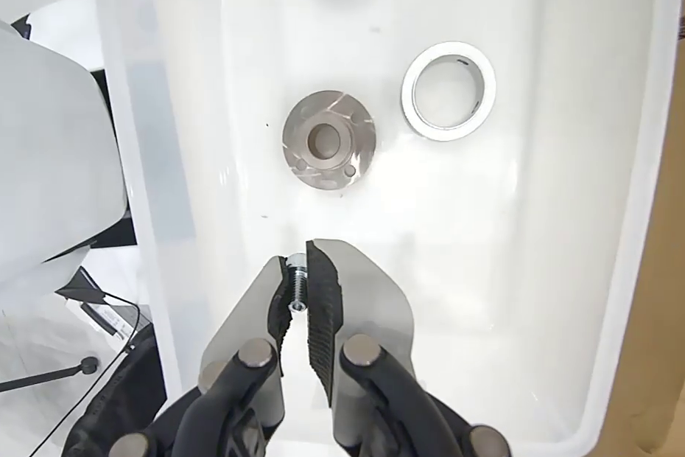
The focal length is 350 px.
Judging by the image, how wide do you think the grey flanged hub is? Roughly 2.1 inches
